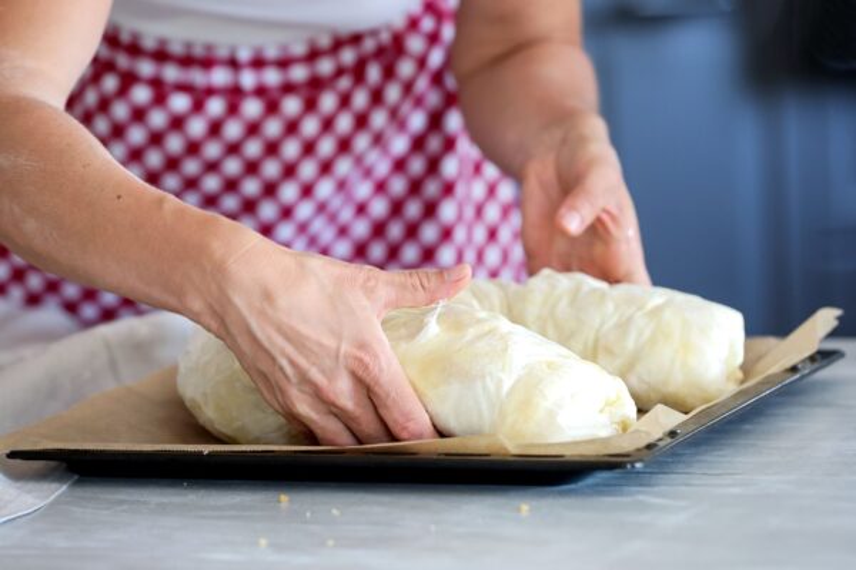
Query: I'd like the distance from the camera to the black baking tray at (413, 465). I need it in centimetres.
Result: 123 centimetres
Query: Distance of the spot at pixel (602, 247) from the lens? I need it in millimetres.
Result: 1694 millimetres
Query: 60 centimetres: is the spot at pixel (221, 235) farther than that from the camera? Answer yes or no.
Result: yes
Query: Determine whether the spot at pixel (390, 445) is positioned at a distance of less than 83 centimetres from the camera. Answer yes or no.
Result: no
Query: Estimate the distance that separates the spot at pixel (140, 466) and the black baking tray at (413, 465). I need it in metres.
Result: 0.17 metres
